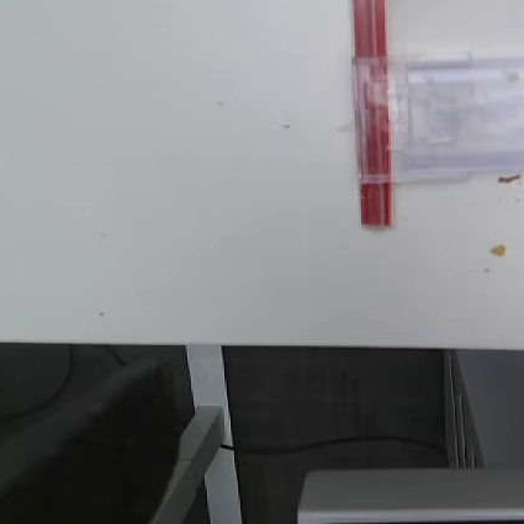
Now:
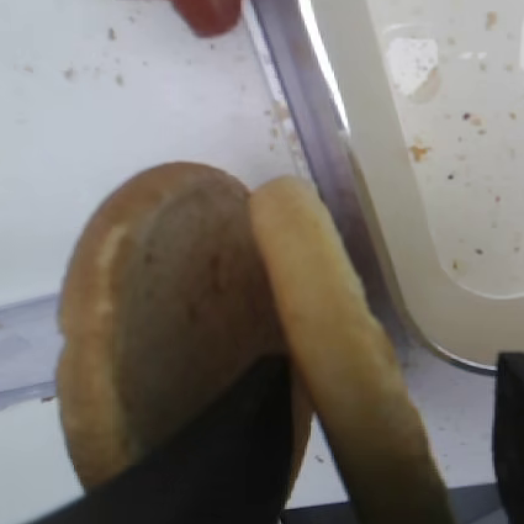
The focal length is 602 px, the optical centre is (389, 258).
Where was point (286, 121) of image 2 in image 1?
out of view
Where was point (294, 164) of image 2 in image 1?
out of view
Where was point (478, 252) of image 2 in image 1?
out of view
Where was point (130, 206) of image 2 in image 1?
out of view
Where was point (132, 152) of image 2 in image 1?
out of view
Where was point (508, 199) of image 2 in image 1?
out of view
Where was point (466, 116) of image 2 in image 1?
out of view
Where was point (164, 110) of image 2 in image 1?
out of view
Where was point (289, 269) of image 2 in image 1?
out of view
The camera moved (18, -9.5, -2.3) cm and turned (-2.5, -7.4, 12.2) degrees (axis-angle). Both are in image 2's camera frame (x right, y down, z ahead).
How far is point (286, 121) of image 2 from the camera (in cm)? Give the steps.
In image 1: out of view, so can't triangulate
Estimated depth ≈ 16.7 cm
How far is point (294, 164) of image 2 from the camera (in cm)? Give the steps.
In image 1: out of view, so can't triangulate
Estimated depth ≈ 17.1 cm
